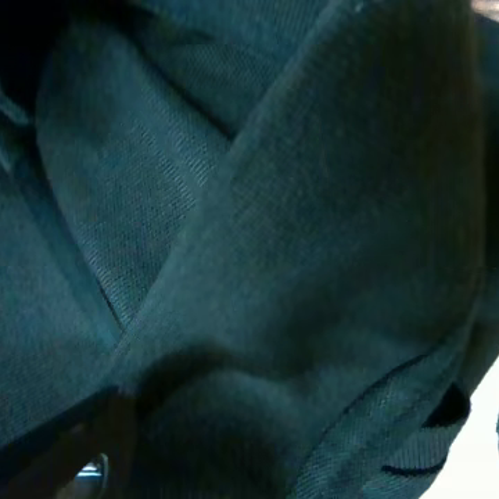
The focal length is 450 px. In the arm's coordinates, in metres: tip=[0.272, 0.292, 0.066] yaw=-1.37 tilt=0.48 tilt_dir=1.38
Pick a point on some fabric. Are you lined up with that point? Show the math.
Fabric: pixel (240, 208)
Going straight down, the gripper lands at: (328, 395)
Error right in the picture ≈ -0.013 m
Error up in the picture ≈ 0.043 m
Picture right, in the arm's axes = (cos(yaw), sin(yaw)) = (cos(-1.37), sin(-1.37)) = (0.199, -0.980)
Picture up, in the arm's axes = (-sin(yaw), cos(yaw)) = (0.980, 0.199)
Move = error right * picture right + error up * picture up = -0.013 * (0.199, -0.980) + 0.043 * (0.980, 0.199) = (0.040, 0.021) m
Goal = tip + move = (0.272, 0.292) + (0.040, 0.021) = (0.312, 0.313) m
Length of the move = sqrt(0.040^2 + 0.021^2) = 0.045 m
Lined up (within 0.02 m)? 0.045 >= 0.02, so no
